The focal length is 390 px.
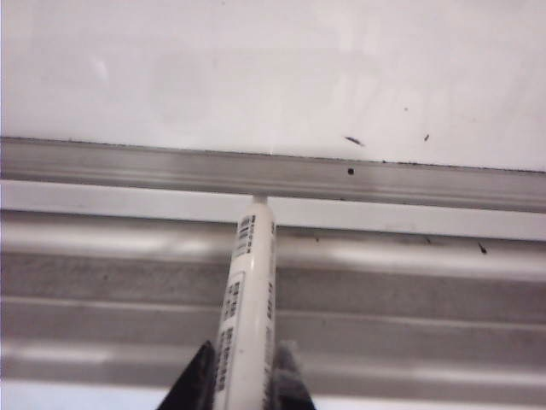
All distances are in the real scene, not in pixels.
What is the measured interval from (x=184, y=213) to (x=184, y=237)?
1.0 centimetres

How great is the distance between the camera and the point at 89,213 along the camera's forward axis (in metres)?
0.163

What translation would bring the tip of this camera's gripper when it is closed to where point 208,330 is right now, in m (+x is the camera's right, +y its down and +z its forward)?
(-0.013, 0.003, 0.028)

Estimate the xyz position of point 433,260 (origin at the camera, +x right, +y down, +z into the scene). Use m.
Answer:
(0.063, 0.023, 0.158)

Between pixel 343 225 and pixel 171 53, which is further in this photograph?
pixel 343 225

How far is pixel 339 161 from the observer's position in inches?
5.92

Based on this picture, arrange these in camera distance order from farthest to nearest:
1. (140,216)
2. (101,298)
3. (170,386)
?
(140,216), (101,298), (170,386)

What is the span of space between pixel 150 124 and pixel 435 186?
11.1 centimetres

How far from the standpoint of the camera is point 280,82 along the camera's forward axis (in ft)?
0.435

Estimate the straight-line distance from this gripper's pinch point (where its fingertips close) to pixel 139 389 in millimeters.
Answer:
39

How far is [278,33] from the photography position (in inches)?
4.86

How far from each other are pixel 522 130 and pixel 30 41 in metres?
0.172

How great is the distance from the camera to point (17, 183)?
15.6cm

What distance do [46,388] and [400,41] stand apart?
14.9 centimetres

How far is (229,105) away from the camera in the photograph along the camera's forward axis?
0.453 feet

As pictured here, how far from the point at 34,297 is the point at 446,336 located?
139mm

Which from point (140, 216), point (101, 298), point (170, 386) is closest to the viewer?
point (170, 386)

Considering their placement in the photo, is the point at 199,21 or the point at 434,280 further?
the point at 434,280

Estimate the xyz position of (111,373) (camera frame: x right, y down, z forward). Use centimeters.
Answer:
(-4.8, 4.9, 11.3)

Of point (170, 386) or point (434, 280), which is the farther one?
point (434, 280)

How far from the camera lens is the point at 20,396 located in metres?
0.111

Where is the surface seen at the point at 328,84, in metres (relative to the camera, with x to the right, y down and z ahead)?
(0.017, -0.041, 0.133)

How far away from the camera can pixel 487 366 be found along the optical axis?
0.119 m

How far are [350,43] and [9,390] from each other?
14.7 cm

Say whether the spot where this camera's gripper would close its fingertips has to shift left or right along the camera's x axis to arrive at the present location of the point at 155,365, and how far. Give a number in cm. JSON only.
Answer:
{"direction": "left", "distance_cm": 2.7}

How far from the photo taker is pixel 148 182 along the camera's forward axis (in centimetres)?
15.5
